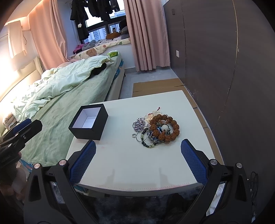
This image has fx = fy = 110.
how far is it pixel column 102, row 168 to the white table at column 137, row 163
A) 82.8 cm
B) 9.6 cm
C) 19.7 cm
D) 40.4 cm
Answer:
B) 9.6 cm
how far is it pixel column 138, row 43 to pixel column 65, row 96
A) 188.0 cm
B) 263.5 cm
C) 134.2 cm
D) 95.7 cm
Answer:
C) 134.2 cm
how far is it pixel column 193, row 121 to pixel column 64, row 68
A) 96.3 cm
B) 150.8 cm
Answer:
B) 150.8 cm
how far is it pixel column 154, row 25 to pixel column 156, row 165
A) 81.3 cm
B) 177.8 cm
C) 388.4 cm
Answer:
B) 177.8 cm
What's the distance from my viewpoint to pixel column 65, row 96?
A) 120.2 cm
B) 64.8 cm
Answer:
B) 64.8 cm
Which is farther from the spot the photo was taken from, the white table at column 137, row 163 or pixel column 154, row 25?
A) the white table at column 137, row 163
B) pixel column 154, row 25
Answer:
B) pixel column 154, row 25
Which of the two, pixel column 138, row 43 or pixel column 156, row 165, is further from the camera?
A) pixel column 156, row 165
B) pixel column 138, row 43
Answer:
B) pixel column 138, row 43
How far is pixel column 64, row 68 from where the picture was taken?
A) 107.5 cm
B) 58.4 cm
Answer:
A) 107.5 cm
